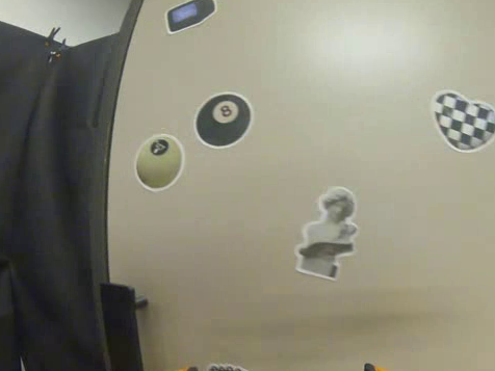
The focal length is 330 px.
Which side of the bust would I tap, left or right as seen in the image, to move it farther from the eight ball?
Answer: left
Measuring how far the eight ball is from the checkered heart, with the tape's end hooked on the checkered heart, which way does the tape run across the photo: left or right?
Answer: left
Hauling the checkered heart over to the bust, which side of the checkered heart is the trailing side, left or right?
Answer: right
